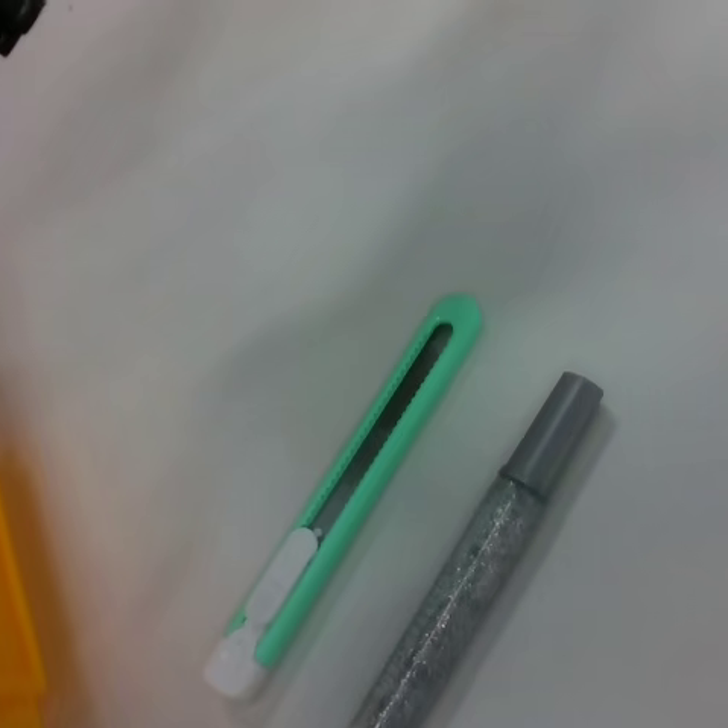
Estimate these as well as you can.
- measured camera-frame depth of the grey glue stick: 23 centimeters
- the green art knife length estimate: 13 centimeters
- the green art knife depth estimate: 26 centimeters
